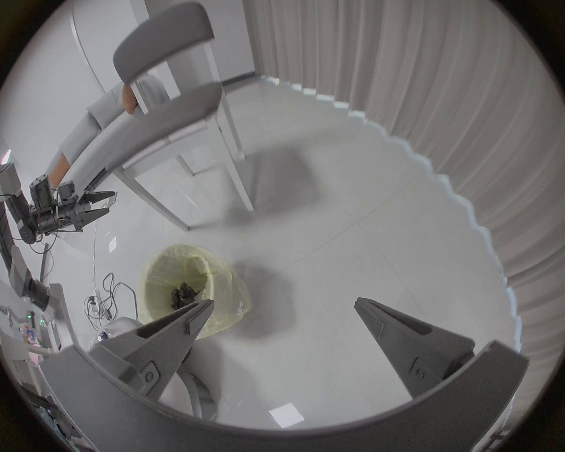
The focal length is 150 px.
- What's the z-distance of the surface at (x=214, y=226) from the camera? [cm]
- 64.4 cm.
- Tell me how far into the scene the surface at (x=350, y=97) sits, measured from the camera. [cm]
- 87.8 cm.
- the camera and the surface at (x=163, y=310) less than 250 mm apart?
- Nope.
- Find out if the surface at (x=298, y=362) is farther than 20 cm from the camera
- Yep.
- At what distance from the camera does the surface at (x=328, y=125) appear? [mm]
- 901 mm.
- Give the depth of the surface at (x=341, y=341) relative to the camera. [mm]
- 410 mm.
